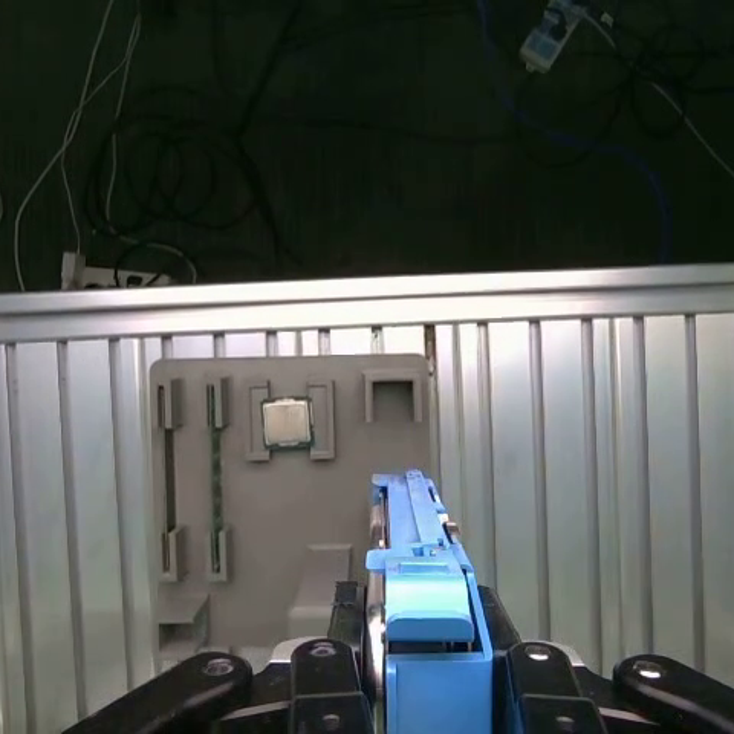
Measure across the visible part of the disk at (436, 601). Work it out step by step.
Real span ≈ 2.5 cm
Edges: (367, 601), (480, 601)
Span in pixels = 480 - 367 = 113 px
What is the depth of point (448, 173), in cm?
129.3
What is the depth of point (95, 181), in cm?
128.8
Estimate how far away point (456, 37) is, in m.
1.284
